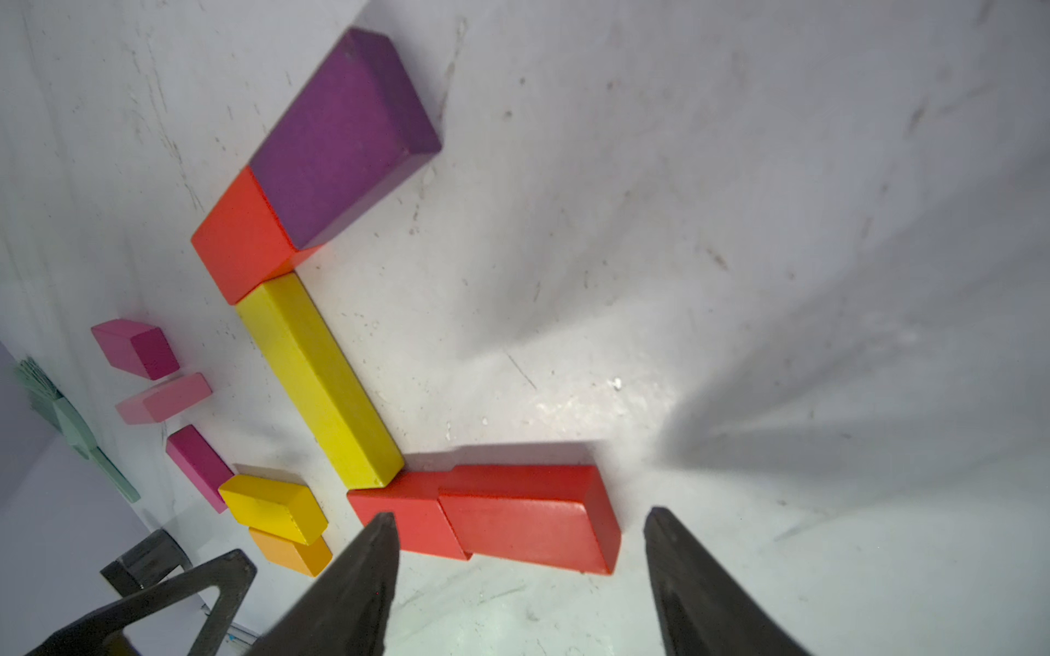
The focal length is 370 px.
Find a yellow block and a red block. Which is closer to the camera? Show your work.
Yellow block: pixel (282, 320), depth ≈ 13.9 cm
Red block: pixel (537, 515), depth ≈ 11.8 cm
Depths: 11.8 < 13.9
Closer: red block
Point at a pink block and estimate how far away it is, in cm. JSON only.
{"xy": [191, 452], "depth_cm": 26.5}
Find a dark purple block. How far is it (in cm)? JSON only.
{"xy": [351, 138], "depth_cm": 9.4}
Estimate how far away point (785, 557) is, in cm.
10.2
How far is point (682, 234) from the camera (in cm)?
8.3
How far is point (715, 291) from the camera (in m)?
0.084
